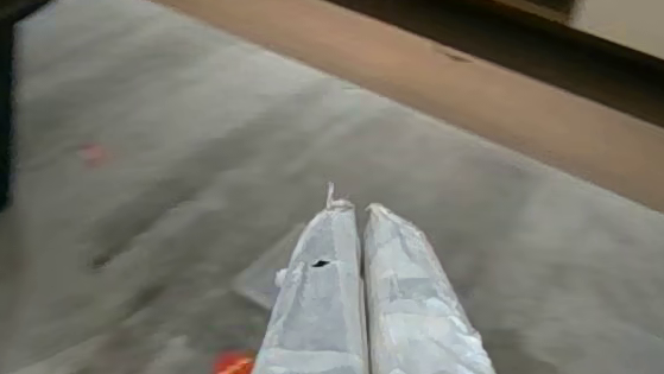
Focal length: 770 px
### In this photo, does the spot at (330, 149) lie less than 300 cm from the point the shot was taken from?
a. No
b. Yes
b

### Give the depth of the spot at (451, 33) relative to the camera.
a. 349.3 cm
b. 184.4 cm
b

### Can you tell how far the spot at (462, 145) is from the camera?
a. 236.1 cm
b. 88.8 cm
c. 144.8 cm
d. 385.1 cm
c

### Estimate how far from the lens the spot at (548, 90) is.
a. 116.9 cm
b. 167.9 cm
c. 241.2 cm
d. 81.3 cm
b

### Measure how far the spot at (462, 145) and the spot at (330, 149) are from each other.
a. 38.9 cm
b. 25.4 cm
b

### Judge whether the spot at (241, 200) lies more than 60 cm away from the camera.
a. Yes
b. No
a

